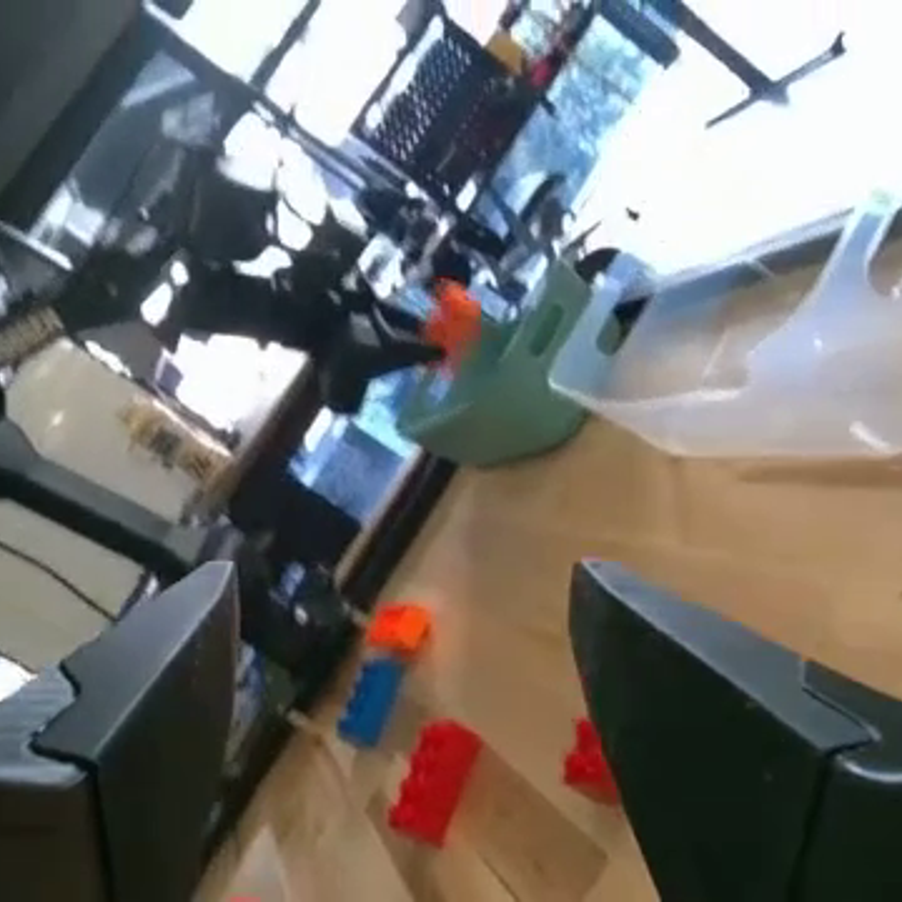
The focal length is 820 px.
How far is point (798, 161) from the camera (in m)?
2.397
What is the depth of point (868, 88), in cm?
229.9
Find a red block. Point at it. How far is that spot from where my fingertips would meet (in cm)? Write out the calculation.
Where the fingertips would meet: at (415, 594), depth ≈ 10.9 cm
Red block: at (447, 747), depth ≈ 45.2 cm
Forward = object depth − fingertip depth = 45.2 − 10.9 = 34.3 cm
Right of the fingertips ≈ 5.1 cm
Down from the fingertips ≈ 14.4 cm
Total distance = √(forward² + right² + down²) = √(34.3² + 5.1² + 14.4²) = 37.5 cm
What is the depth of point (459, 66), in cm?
262.2
